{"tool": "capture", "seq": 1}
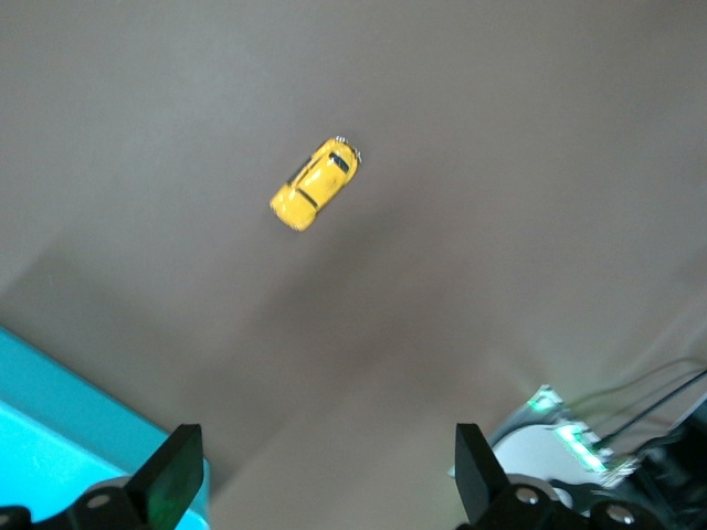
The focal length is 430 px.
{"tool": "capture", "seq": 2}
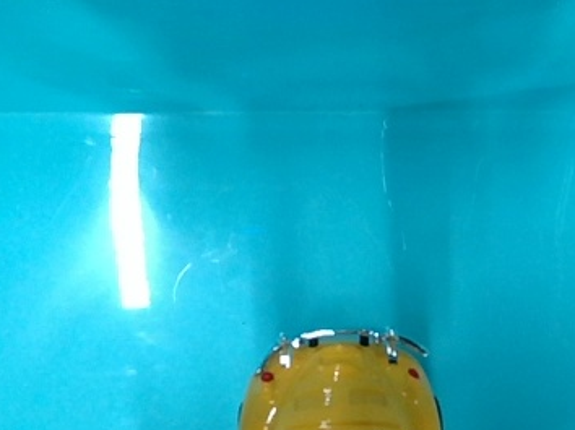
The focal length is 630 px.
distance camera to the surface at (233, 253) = 19.6 cm
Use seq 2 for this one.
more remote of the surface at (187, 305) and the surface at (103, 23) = the surface at (187, 305)
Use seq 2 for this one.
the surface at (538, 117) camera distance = 19.5 cm
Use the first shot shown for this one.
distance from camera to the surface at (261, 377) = 52.0 cm
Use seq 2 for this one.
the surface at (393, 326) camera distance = 19.8 cm
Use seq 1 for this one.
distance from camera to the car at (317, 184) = 43.7 cm
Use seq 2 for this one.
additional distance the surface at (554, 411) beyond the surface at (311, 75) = 4.5 cm
